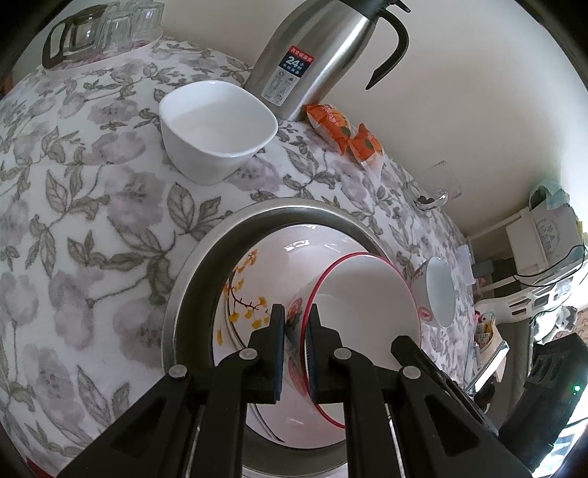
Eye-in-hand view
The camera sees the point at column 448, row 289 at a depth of 32.0 cm.
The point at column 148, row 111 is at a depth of 19.6 cm.
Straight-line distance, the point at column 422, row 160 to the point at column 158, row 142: 57.3 cm.
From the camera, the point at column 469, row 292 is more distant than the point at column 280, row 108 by 21.0 cm.
